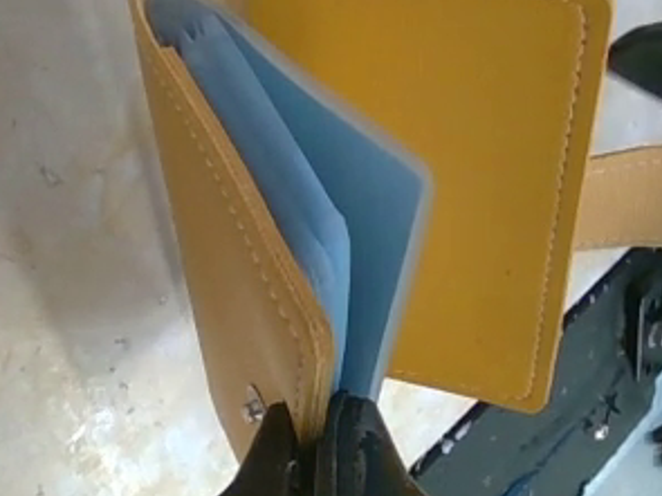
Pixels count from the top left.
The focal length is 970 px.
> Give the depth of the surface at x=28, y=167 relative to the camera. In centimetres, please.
The camera is 19.1 centimetres from the surface at x=28, y=167.
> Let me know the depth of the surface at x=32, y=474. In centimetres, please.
It's about 21.8 centimetres away.
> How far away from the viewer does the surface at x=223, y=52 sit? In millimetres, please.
It's roughly 138 millimetres from the lens.
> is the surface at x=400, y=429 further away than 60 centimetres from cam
no
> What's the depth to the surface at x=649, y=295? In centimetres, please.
Close to 44.3 centimetres.
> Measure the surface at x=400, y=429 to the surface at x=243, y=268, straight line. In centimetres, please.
Looks like 21.1 centimetres.
